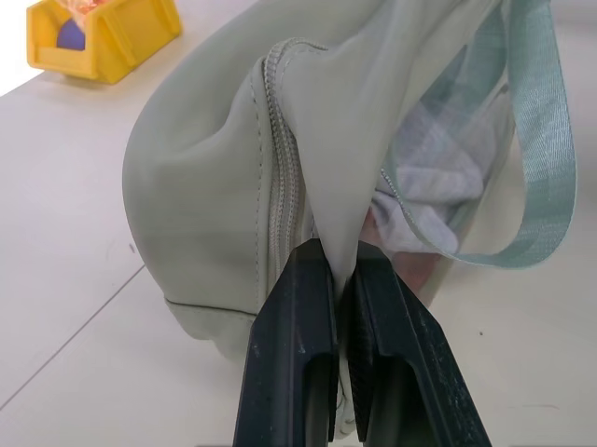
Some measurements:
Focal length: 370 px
Measured from the camera, the spot at pixel [282, 88] is 89 mm away.
Between the spot at pixel [450, 156] and the spot at pixel [259, 143], the distance is 147 mm.
In this image, the depth of the spot at pixel [50, 26] is roughly 446 mm.
Weighing the spot at pixel [450, 156] against the spot at pixel [259, 143] for camera distance, the nearer is the spot at pixel [259, 143].
Measured from the camera, the spot at pixel [151, 180] is 105 mm away.
Measured in 3D, the distance from the spot at pixel [50, 26] to the spot at pixel [282, 88] is 514 mm.
Measured from the camera, the spot at pixel [85, 312] is 242 mm away.
The spot at pixel [179, 285] and the spot at pixel [85, 312] are 156 mm apart.
